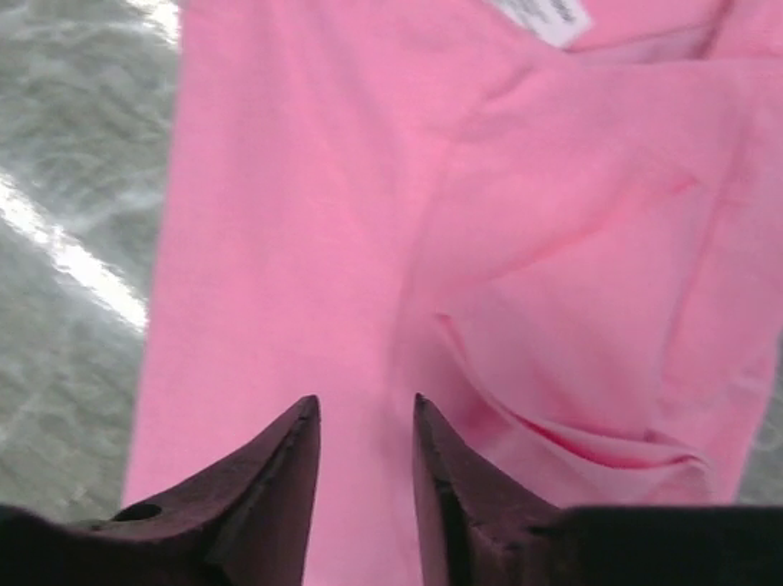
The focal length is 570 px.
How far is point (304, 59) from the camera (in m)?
0.19
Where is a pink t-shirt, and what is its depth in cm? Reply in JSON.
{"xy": [568, 244], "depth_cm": 19.4}
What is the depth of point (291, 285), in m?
0.20
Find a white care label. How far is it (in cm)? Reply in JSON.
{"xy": [560, 22], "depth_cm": 18.6}
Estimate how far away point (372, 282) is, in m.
0.21
